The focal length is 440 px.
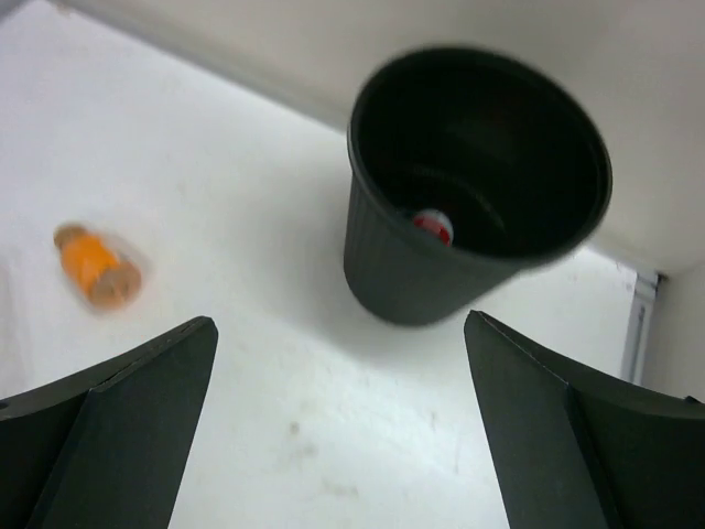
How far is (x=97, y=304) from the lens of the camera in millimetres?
534

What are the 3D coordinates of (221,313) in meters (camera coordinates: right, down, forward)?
(-0.169, 0.058, 0.553)

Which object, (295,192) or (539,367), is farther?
(295,192)

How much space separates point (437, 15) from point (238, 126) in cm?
33.3

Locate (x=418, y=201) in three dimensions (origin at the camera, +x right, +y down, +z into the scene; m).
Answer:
(0.085, -0.089, 0.584)

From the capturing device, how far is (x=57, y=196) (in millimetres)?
587

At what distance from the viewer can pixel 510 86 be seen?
1.424 feet

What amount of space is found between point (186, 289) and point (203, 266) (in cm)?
3.7

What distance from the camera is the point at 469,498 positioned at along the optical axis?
505mm

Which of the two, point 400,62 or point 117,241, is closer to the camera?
point 400,62

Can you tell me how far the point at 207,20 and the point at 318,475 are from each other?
26.58 inches

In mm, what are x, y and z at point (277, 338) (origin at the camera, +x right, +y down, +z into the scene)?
(-98, 90, 550)

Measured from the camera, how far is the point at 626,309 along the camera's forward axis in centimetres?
64.3

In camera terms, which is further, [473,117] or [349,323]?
[349,323]

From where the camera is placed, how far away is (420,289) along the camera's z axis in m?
0.42

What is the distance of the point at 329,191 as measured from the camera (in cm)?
65.0

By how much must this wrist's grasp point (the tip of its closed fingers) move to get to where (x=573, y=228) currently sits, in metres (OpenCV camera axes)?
(0.196, -0.053, 0.229)

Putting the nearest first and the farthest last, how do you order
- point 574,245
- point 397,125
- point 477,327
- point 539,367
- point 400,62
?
point 539,367
point 477,327
point 574,245
point 400,62
point 397,125

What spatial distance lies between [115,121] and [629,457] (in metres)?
0.75

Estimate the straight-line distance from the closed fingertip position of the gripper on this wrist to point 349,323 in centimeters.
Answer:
42.6

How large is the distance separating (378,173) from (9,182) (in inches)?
19.80

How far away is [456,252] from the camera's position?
12.69 inches

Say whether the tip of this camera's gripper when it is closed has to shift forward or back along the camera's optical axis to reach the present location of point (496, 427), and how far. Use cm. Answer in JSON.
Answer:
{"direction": "back", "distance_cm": 3.1}

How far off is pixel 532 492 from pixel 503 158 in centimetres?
44.5

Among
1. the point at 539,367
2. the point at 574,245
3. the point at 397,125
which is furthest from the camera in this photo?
the point at 397,125

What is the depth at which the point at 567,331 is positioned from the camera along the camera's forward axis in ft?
2.01

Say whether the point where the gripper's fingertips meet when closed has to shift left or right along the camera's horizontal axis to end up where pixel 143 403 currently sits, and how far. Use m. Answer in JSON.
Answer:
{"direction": "left", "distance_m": 0.043}
